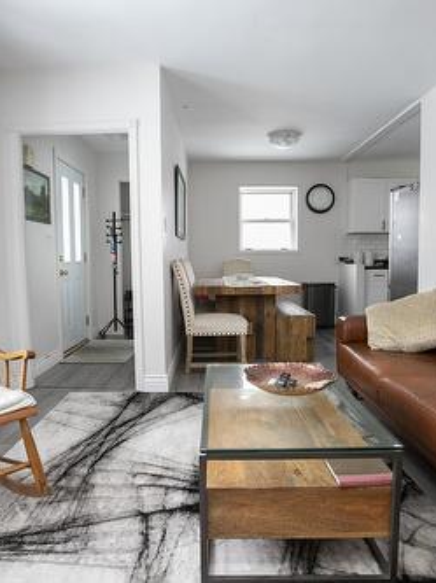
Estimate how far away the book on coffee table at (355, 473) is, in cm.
129.2
